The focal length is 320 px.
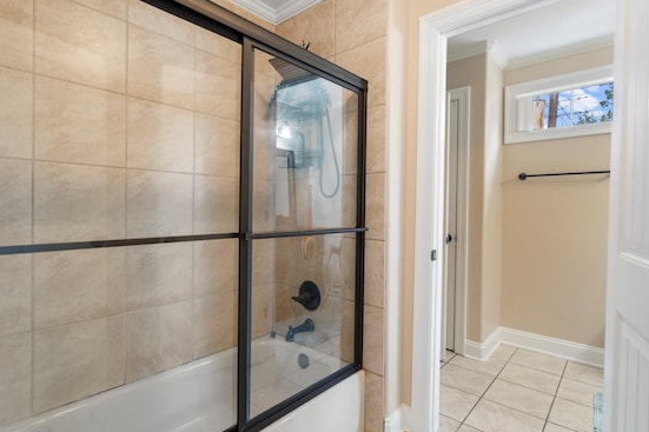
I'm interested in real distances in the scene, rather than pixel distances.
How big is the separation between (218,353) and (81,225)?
977mm

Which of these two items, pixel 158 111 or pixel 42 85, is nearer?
pixel 42 85

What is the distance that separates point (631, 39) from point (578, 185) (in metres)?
1.86

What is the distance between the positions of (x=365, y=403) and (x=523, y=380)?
4.24 ft

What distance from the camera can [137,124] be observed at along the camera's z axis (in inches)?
61.1

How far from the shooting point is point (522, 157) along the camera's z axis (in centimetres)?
271

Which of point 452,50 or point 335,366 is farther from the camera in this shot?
point 452,50

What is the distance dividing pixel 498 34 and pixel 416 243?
5.76ft

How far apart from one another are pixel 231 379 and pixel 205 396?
9.6 inches

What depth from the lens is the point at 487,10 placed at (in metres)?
1.45

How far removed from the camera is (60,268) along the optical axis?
137cm

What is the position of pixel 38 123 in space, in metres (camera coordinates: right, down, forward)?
(-1.15, -0.37, 1.25)

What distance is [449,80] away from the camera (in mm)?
2641

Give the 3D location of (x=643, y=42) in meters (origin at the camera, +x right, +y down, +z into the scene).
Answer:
(0.85, -0.46, 0.87)

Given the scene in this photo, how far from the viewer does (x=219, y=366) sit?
175 centimetres

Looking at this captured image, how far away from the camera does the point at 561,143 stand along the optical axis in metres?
2.55

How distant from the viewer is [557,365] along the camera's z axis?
2.49 metres

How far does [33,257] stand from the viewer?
4.26ft

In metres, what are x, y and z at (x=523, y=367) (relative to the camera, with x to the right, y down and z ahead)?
(1.47, 1.12, 2.45)

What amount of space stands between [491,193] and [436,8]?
156 centimetres

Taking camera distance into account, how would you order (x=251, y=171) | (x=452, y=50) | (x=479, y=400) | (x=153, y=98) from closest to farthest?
(x=251, y=171), (x=153, y=98), (x=479, y=400), (x=452, y=50)

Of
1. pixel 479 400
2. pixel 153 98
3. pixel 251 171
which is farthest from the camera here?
pixel 479 400

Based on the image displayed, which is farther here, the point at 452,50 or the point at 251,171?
the point at 452,50
